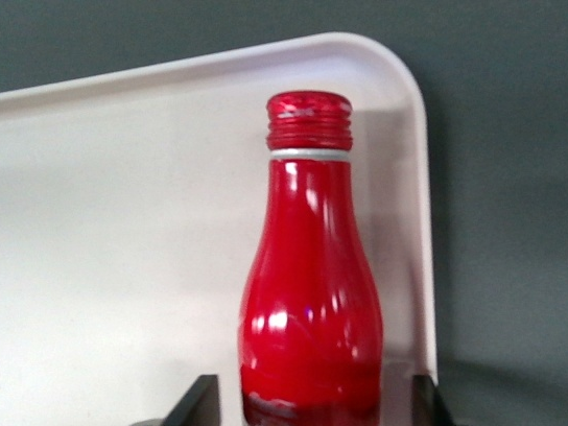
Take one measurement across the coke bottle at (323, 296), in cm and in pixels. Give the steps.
True size ≈ 4.6 cm
Edges: (243, 296), (377, 296)
Size in pixels = 377 - 243 = 134 px
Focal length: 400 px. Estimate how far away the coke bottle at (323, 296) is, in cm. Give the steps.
Depth = focal length × true size / size in pixels = 400 × 4.6 / 134 = 13.7 cm
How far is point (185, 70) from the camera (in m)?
0.17
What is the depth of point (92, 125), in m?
0.19
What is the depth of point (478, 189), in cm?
15.3
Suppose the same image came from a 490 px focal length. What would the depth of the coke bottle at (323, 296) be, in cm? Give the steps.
Depth = focal length × true size / size in pixels = 490 × 4.6 / 134 = 16.8 cm
